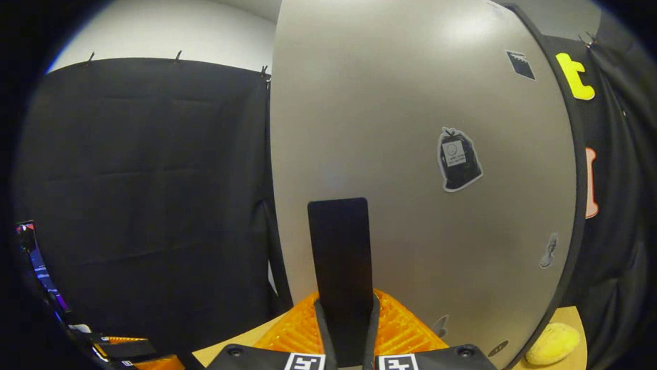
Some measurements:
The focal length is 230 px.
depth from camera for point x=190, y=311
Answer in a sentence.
Measured from the camera, point x=190, y=311 is 16.6 in away.
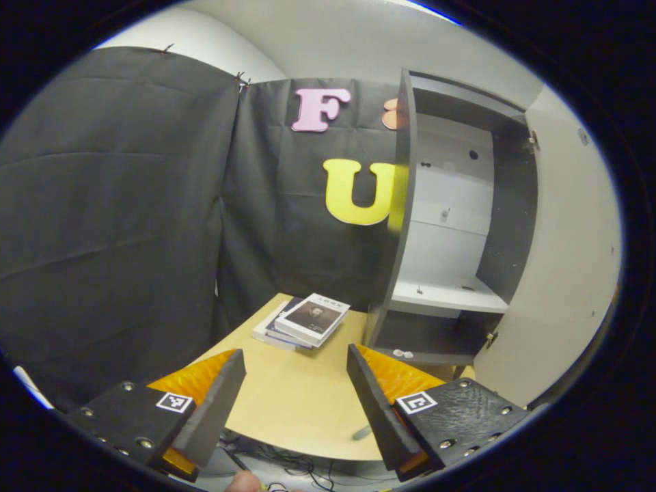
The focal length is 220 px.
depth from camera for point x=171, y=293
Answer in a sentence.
Measured from the camera, point x=171, y=293 is 30.4 in away.
